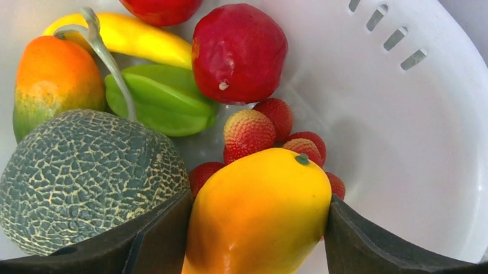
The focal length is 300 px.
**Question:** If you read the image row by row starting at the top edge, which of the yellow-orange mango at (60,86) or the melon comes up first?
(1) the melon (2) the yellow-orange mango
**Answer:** (2)

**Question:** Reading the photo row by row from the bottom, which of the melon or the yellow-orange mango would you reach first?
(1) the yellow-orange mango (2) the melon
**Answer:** (2)

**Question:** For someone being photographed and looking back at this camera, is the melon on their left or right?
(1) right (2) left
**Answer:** (1)

